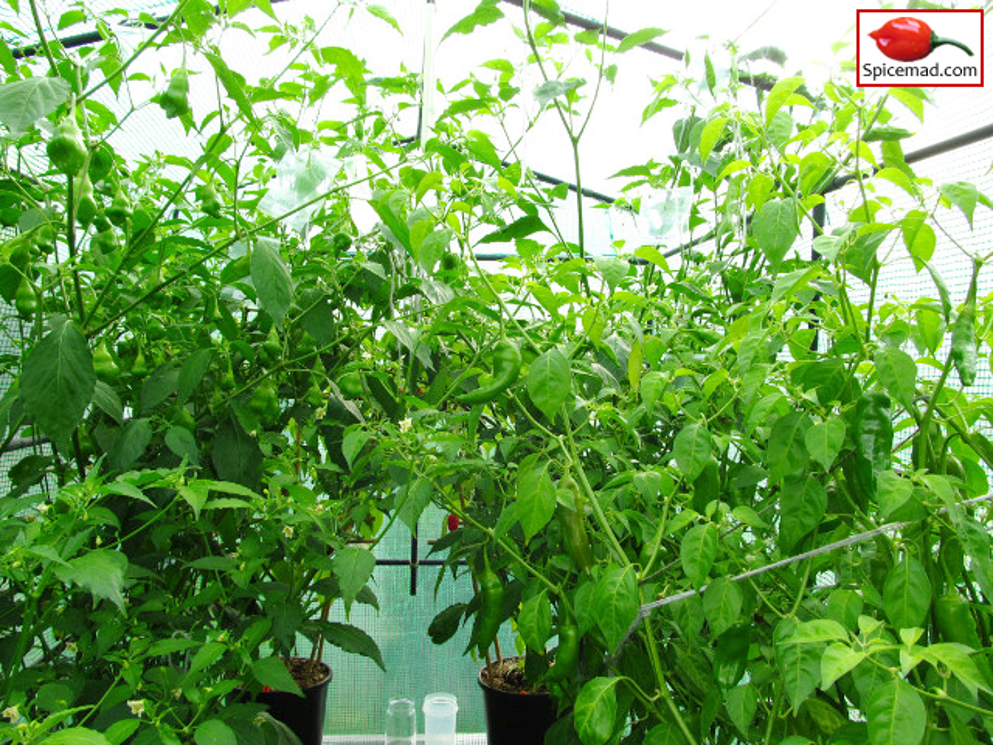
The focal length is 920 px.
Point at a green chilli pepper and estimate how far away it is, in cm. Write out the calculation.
Location: (965, 336)
Edge pixels: (962, 384), (976, 263)
Apparent size = sqrt((976 - 962)^2 + (384 - 263)^2) = 122 px
True size: about 9.8 cm
Depth = focal length * true size / apparent size = 920 * 9.8 / 122 = 73.9 cm
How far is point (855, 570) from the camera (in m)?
0.884
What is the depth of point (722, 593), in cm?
80.0
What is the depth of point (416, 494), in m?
1.013
